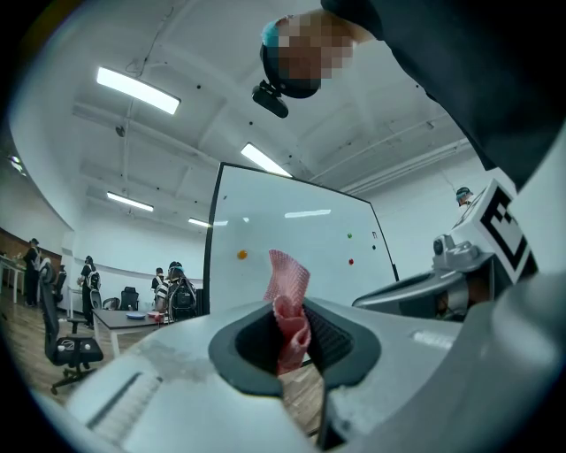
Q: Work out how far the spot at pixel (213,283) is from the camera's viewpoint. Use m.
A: The spot at pixel (213,283) sits about 0.365m away.
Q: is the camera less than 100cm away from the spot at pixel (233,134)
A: No
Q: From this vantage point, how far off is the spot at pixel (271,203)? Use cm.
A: 58.6cm from the camera.
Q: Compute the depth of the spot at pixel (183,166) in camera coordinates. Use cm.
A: It's roughly 219.1cm from the lens.
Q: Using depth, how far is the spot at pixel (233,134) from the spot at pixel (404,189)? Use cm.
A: Close to 342.3cm.
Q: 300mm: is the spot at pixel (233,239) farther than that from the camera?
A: Yes
